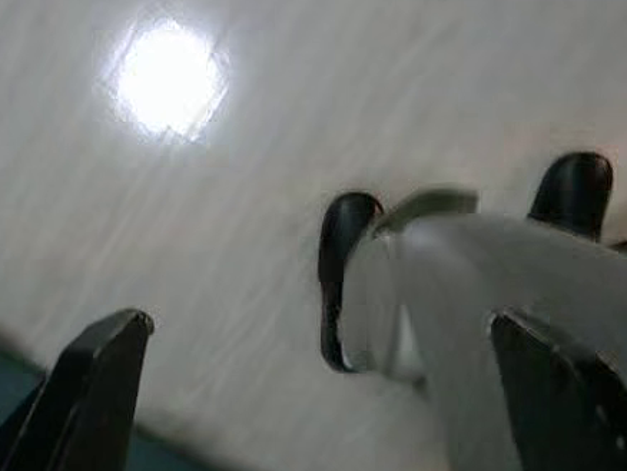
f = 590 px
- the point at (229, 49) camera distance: 0.590 m.
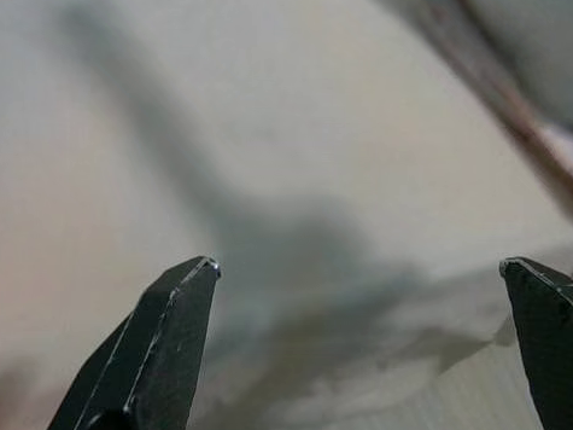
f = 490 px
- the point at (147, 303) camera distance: 0.088 m.
